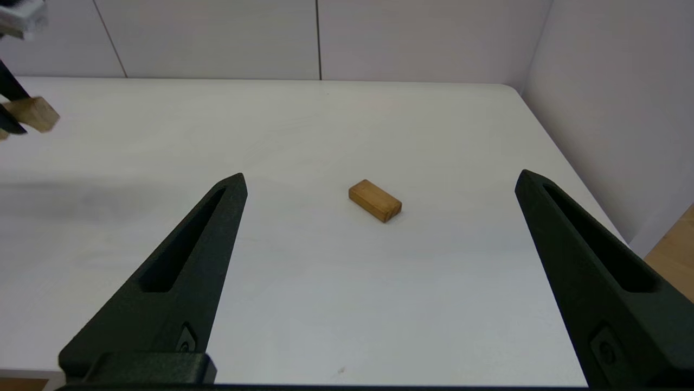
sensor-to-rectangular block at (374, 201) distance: 40 centimetres
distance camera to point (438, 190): 44 centimetres
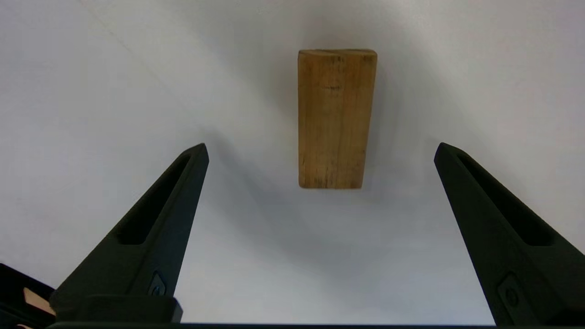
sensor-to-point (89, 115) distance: 17 centimetres
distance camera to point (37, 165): 18 centimetres
